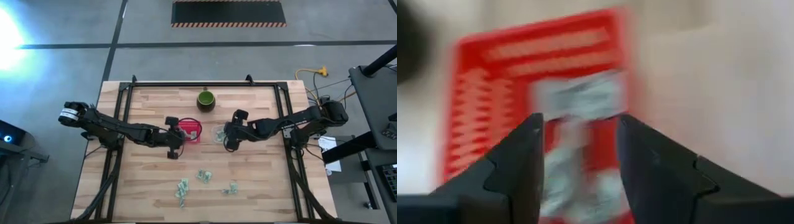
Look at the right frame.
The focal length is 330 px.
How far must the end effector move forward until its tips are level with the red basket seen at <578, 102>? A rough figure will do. 10 cm from the fingertips.
